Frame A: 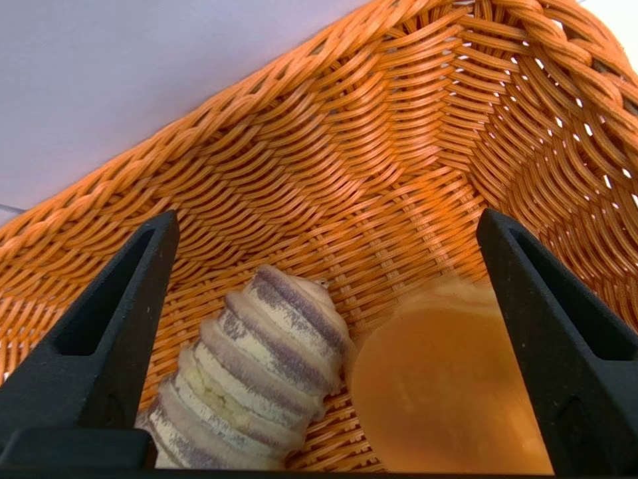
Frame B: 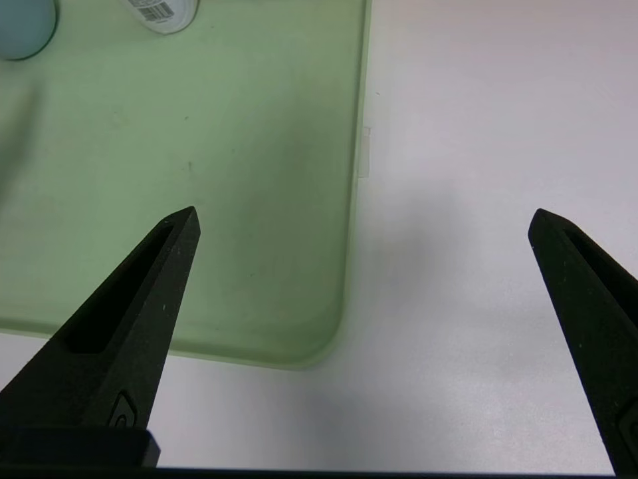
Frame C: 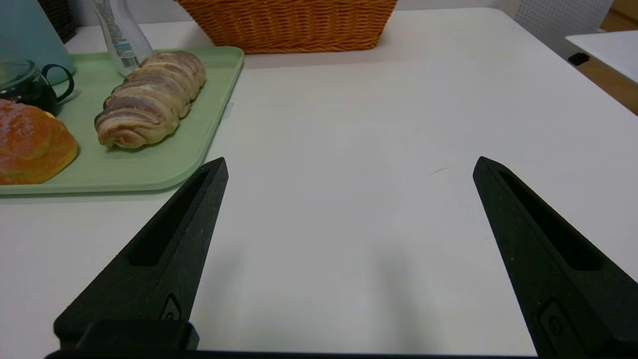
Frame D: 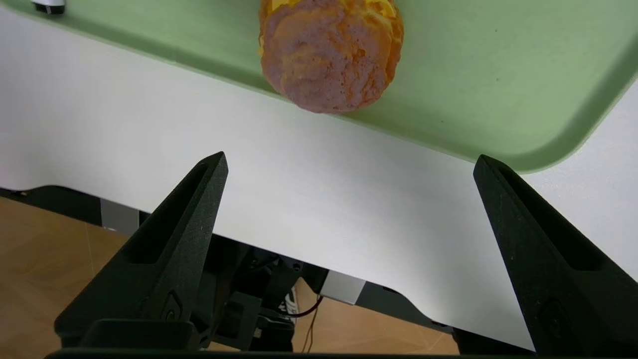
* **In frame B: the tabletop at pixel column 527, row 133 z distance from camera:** 25 cm.
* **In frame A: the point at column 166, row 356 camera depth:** 23 cm.
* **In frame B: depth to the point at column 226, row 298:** 26 cm.
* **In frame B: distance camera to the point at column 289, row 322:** 25 cm.
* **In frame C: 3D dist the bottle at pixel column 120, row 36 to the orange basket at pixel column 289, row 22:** 20 cm.
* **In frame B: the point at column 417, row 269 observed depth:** 24 cm.
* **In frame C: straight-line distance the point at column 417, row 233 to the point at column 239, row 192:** 13 cm.
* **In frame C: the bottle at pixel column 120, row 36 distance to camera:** 37 cm.
